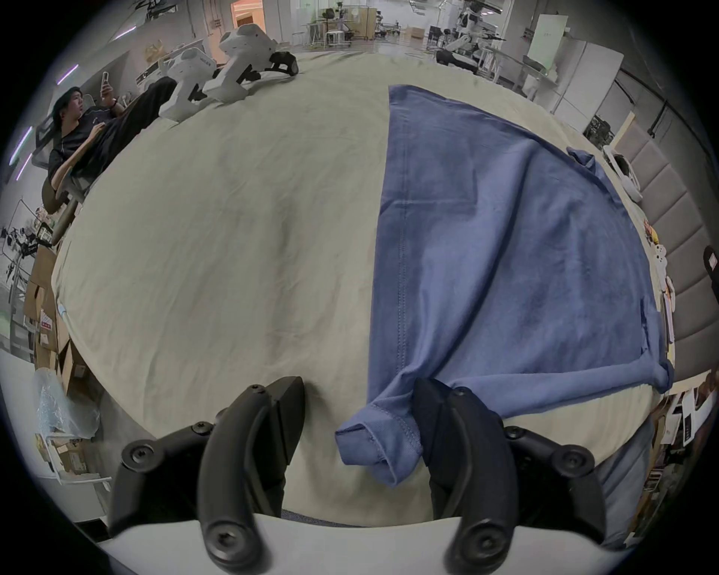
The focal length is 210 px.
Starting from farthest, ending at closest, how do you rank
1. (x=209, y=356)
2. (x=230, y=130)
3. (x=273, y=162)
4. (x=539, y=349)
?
(x=230, y=130) > (x=273, y=162) > (x=539, y=349) > (x=209, y=356)

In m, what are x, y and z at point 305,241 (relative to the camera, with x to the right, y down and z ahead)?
(-0.036, -0.032, 0.138)

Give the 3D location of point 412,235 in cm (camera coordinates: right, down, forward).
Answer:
(4.5, -4.5, 17.2)

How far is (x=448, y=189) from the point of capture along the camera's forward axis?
0.190 metres

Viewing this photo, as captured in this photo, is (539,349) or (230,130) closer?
(539,349)

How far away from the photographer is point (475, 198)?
0.189 m

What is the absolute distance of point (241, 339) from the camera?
0.113 meters

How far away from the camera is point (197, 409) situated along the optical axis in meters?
0.095

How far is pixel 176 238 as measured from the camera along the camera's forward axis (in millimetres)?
138

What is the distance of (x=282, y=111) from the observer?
215 millimetres

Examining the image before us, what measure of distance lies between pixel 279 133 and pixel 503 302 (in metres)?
0.285

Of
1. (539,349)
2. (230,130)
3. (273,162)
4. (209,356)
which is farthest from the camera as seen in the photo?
(230,130)

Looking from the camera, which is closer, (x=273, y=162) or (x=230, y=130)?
(x=273, y=162)

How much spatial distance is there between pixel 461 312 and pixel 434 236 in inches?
2.79

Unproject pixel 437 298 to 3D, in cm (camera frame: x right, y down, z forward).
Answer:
(5.8, 0.7, 15.1)

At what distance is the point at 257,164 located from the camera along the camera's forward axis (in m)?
0.168

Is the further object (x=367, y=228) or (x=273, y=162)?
(x=273, y=162)

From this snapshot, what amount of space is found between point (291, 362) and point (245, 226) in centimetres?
10.4

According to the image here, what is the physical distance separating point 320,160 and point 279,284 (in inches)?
4.78

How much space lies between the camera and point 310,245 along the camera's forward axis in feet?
0.448

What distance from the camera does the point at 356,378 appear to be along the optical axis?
11.4 cm

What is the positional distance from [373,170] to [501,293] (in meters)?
0.153

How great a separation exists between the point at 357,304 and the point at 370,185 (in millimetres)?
97
